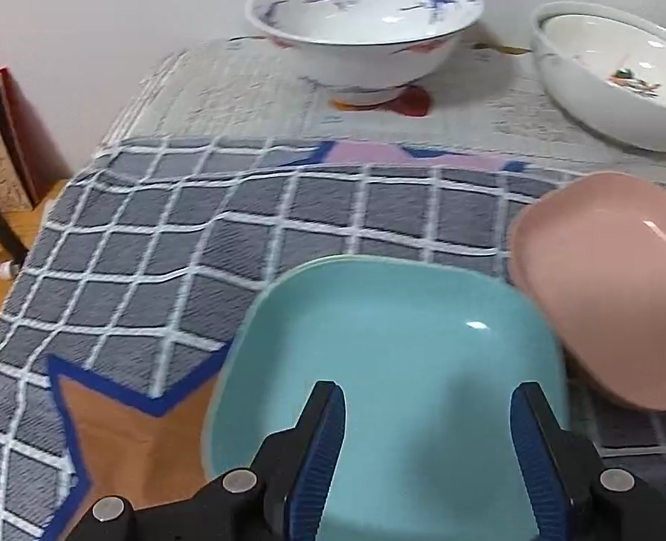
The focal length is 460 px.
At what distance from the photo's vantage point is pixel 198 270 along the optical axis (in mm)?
237

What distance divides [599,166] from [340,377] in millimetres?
243

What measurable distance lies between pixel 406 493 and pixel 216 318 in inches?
4.81

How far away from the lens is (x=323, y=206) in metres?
0.262

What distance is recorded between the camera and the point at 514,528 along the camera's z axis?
0.143 metres

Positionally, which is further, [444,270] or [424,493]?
[444,270]

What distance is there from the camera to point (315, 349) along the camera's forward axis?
0.220 m

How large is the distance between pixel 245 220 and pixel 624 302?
0.221 metres

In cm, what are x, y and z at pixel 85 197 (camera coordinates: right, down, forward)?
(-18.7, -5.3, 30.3)

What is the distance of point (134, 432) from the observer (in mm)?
192

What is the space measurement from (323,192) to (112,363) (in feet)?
0.495

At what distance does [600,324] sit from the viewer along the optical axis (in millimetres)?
212

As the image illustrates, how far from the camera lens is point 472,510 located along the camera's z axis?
0.164m

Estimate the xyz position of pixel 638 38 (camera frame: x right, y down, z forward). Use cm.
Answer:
(28.6, -23.6, 33.4)

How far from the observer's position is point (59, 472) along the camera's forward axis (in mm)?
180

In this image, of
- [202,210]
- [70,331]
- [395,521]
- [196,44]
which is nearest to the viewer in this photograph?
[395,521]

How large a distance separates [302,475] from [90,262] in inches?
9.65

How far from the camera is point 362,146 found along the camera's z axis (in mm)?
305

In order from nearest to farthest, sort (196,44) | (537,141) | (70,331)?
(70,331) → (537,141) → (196,44)

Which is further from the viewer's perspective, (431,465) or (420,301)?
(420,301)

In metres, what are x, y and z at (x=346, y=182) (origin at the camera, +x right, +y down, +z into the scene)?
(0.007, -0.052, 0.271)
